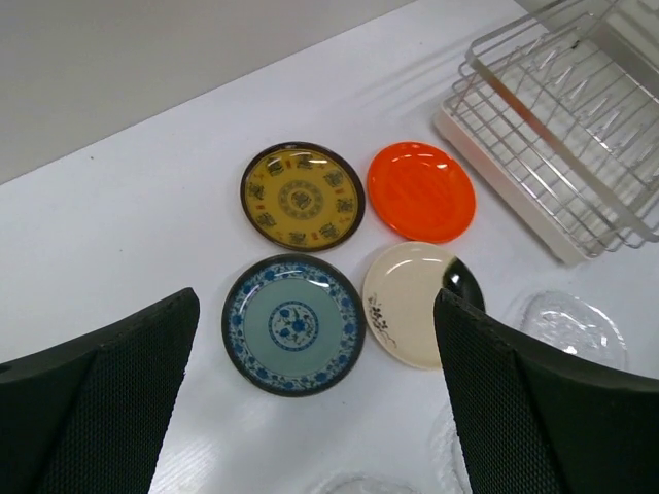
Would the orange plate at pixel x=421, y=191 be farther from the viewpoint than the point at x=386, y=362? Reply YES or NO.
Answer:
YES
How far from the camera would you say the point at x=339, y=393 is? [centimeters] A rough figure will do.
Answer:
42cm
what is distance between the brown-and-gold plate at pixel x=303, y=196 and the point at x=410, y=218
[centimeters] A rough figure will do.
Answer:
14cm
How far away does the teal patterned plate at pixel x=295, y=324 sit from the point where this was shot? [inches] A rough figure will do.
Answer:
17in
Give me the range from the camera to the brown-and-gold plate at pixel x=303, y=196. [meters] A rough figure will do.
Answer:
0.50m
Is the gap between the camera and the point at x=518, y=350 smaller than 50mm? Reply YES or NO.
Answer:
NO
